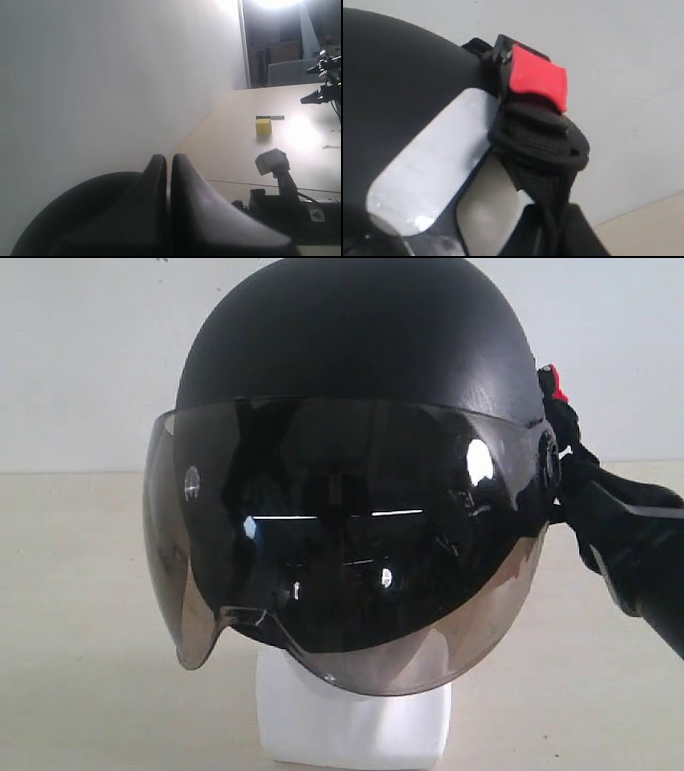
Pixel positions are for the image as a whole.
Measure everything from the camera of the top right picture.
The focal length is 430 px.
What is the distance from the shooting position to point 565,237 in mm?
96

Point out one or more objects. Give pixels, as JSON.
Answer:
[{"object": "small red buckle", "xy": [537, 78]}, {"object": "black webbing strap", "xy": [537, 147]}]

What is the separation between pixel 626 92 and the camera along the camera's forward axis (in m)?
0.556

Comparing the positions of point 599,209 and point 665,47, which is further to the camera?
point 599,209

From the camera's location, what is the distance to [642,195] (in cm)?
63.5

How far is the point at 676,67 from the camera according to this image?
0.517 m

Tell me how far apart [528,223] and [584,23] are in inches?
17.89

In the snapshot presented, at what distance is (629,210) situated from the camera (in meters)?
0.658

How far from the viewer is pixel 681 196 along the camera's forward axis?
2.015 feet

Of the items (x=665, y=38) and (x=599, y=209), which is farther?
(x=599, y=209)

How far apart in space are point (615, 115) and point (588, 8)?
0.152 m

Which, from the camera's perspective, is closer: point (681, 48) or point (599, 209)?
point (681, 48)

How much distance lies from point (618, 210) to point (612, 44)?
10.79 inches

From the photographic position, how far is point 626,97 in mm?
559

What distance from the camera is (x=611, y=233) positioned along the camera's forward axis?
0.667 metres

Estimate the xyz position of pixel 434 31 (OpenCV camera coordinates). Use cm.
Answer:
(-10.8, -13.1, 59.7)

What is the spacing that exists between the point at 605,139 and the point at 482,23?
9.21 inches

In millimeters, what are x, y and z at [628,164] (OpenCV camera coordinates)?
(168, 54, 614)
